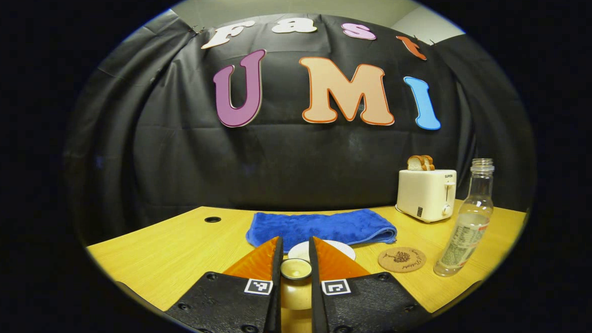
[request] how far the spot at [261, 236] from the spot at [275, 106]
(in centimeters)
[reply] approximately 44.4 centimeters
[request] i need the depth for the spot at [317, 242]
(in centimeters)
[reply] approximately 13.9 centimeters
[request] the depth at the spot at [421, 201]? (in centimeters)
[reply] approximately 32.1 centimeters
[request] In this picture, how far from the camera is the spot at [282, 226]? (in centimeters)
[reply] approximately 31.9 centimeters
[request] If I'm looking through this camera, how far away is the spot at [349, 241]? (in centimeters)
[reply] approximately 25.5 centimeters
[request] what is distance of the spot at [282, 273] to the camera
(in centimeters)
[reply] approximately 9.5 centimeters
